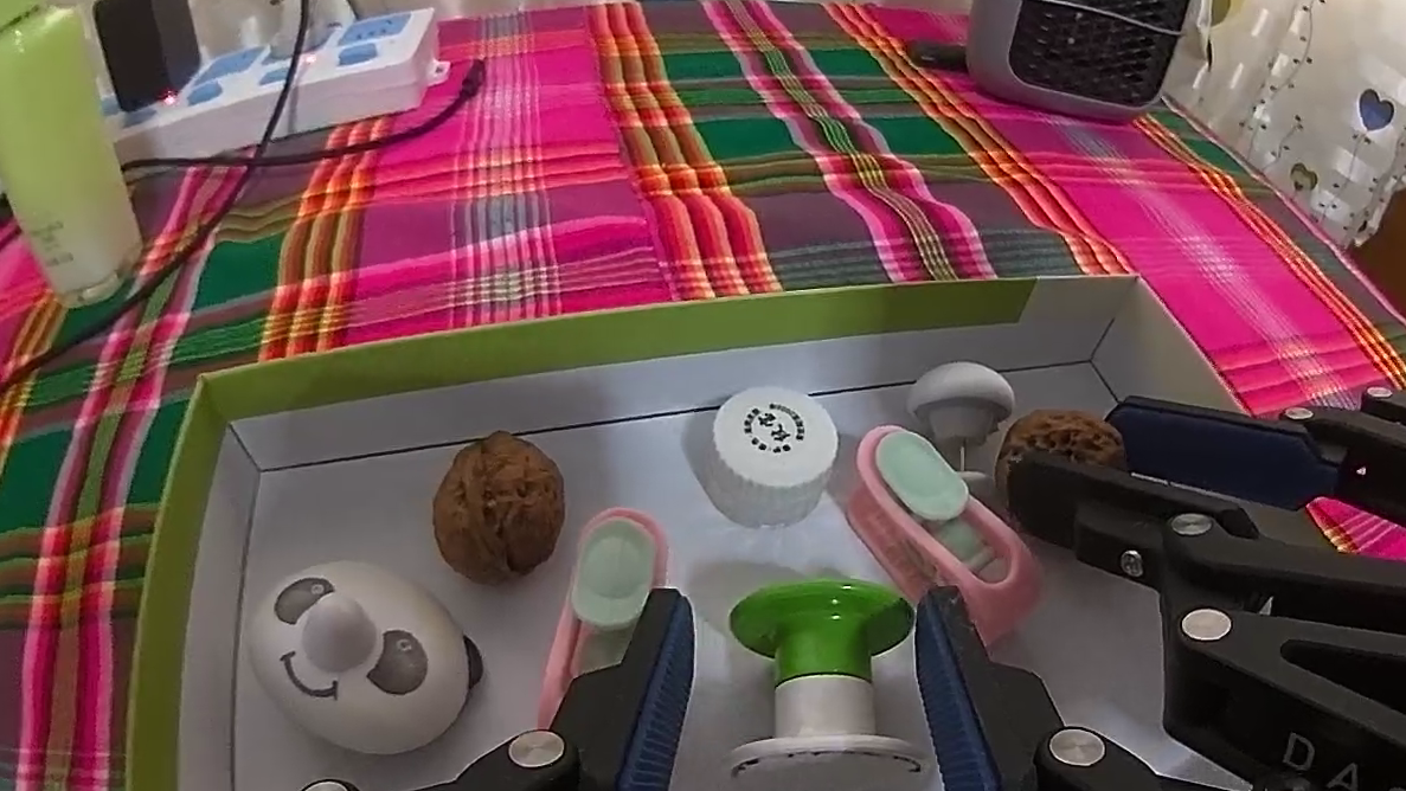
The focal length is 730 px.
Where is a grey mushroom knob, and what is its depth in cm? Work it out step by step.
Position in the image: (960, 398)
Edge pixels: (924, 374), (993, 436)
Span in the image = √((993 - 924)² + (436 - 374)²) = 93 px
Physical span ≈ 2.2 cm
Depth = focal length × physical span / span in the image = 730 × 2.2 / 93 = 17.3 cm
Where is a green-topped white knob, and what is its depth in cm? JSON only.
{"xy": [822, 670], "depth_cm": 11.4}
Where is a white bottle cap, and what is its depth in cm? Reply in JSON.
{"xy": [774, 452], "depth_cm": 14.9}
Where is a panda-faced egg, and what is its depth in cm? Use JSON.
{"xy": [360, 655], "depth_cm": 10.5}
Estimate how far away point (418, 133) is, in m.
0.250
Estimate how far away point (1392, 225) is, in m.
0.708
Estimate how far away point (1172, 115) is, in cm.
38.9
